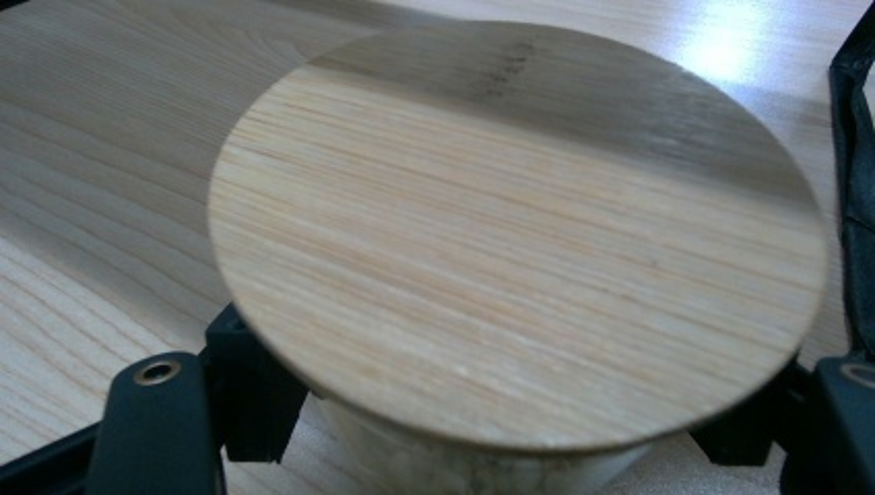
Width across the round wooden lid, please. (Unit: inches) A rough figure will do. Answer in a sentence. My estimate is 2 inches.
